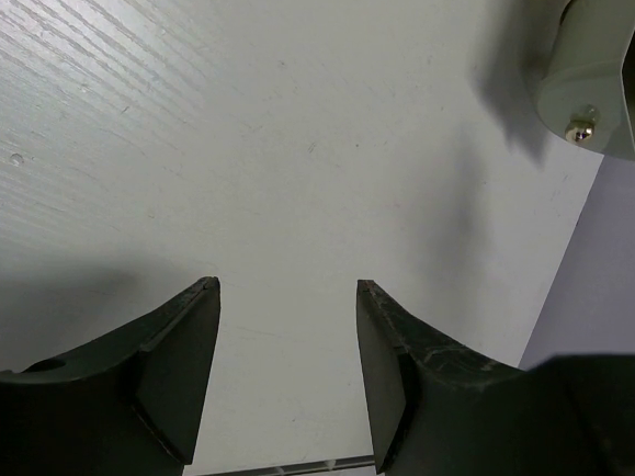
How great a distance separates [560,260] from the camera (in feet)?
2.41

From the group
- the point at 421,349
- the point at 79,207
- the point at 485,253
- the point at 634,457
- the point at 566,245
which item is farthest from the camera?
the point at 566,245

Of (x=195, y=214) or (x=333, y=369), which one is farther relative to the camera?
(x=333, y=369)

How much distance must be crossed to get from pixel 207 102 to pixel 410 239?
21.2cm

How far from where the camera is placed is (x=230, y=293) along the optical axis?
230mm

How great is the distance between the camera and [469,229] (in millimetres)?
429

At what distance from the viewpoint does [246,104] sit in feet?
0.67

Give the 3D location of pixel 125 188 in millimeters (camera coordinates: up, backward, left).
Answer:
(20, -173, 79)

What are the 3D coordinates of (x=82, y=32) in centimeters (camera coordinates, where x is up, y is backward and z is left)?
(7.2, -14.7, 8.2)

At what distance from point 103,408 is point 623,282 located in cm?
85.8

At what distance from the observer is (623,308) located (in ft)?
2.35

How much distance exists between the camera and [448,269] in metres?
0.42

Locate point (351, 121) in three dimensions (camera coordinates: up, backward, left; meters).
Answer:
(0.070, -0.261, -0.020)

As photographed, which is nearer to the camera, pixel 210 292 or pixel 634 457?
pixel 634 457

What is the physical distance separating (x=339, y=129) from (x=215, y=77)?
88 millimetres

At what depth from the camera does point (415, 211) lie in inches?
13.53

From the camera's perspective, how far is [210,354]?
13.1 cm

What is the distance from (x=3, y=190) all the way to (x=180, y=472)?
112 millimetres

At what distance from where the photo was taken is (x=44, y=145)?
0.15 metres

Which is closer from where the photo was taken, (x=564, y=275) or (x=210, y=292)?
(x=210, y=292)

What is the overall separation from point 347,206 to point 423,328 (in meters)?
0.19

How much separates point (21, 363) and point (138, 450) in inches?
4.72

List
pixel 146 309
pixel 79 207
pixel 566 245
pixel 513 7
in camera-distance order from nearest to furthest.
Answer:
pixel 79 207 → pixel 146 309 → pixel 513 7 → pixel 566 245
